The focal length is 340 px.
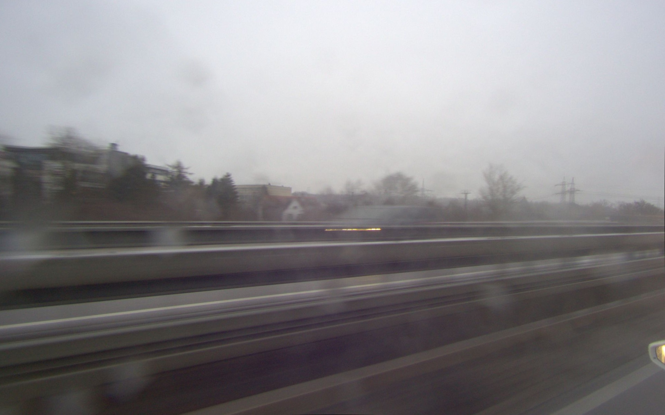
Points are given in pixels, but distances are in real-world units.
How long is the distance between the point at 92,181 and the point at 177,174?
147ft

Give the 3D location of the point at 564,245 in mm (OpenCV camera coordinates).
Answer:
(3451, 513, 5121)

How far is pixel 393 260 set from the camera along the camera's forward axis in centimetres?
334

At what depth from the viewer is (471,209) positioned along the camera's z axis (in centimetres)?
5354

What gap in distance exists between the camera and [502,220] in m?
6.05

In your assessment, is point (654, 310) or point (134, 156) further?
point (134, 156)

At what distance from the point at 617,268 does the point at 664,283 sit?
2551 mm

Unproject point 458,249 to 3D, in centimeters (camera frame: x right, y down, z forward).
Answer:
(141, 44, 391)

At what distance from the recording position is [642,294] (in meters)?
6.08

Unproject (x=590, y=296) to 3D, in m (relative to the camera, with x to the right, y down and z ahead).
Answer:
(4.21, 1.38, 5.63)

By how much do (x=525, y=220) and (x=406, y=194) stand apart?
41.9m

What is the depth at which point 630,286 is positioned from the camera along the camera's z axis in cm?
652

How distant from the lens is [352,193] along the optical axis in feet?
183

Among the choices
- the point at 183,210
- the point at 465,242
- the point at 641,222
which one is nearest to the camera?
the point at 465,242

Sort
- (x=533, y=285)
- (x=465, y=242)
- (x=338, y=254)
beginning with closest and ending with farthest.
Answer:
(x=338, y=254) → (x=465, y=242) → (x=533, y=285)

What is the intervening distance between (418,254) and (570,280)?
2.78 m

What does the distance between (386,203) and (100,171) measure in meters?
34.8

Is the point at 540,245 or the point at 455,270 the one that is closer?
the point at 455,270

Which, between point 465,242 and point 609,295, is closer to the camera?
point 465,242

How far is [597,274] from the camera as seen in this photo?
17.3 feet

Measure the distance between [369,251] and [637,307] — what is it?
522 cm

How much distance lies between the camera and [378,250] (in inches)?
129

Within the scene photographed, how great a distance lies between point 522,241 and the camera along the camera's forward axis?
179 inches
